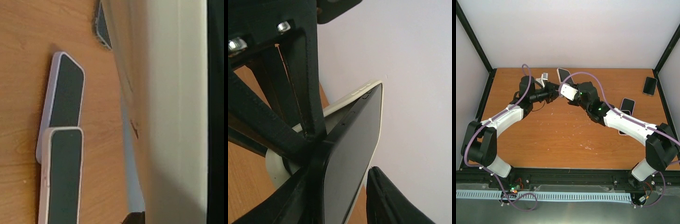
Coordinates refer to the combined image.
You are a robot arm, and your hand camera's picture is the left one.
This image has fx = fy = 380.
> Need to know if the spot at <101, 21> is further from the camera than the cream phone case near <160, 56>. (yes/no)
yes
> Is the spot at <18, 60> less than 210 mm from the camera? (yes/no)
no
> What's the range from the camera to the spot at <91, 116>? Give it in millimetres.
615 mm
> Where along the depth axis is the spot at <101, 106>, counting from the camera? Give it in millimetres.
657 mm
